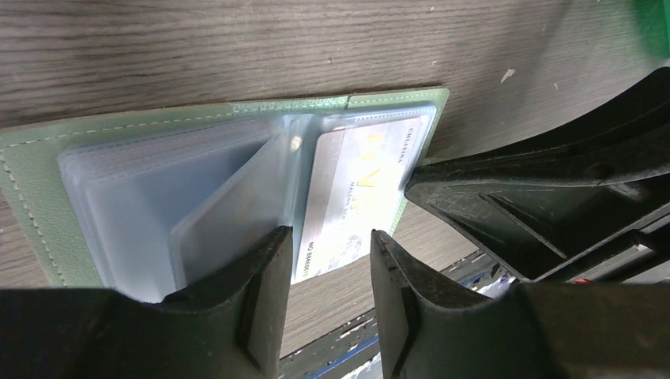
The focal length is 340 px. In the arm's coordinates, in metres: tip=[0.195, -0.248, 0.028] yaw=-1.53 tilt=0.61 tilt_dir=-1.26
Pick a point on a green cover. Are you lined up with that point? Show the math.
Green cover: pixel (33, 144)
Where the gripper would land if it went straight down: (318, 220)
Gap right in the image ≈ -0.076 m
Gap up in the image ≈ 0.065 m
Image right, in the arm's axes = (cos(yaw), sin(yaw)) = (cos(-1.53), sin(-1.53)) = (0.041, -0.999)
Image up, in the arm's axes = (-sin(yaw), cos(yaw)) = (0.999, 0.041)
Move = gap right × image right + gap up × image up = -0.076 × (0.041, -0.999) + 0.065 × (0.999, 0.041) = (0.062, 0.079) m
Target = tip + move = (0.195, -0.248) + (0.062, 0.079) = (0.257, -0.169) m
Length of the move = √(0.062² + 0.079²) = 0.100 m
Lined up (within 0.02 m)? 0.100 ≥ 0.02, so no
